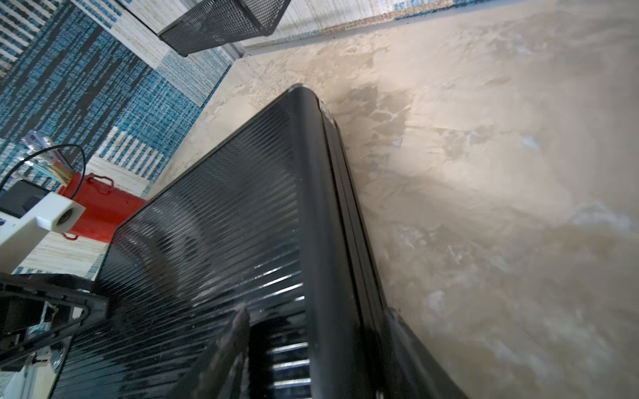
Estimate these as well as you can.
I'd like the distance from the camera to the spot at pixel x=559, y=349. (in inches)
around 3.6 inches
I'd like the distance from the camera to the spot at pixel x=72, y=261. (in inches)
around 20.0 inches
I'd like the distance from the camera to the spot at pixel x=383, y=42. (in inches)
around 9.4 inches
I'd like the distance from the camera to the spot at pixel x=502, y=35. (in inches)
around 6.5 inches
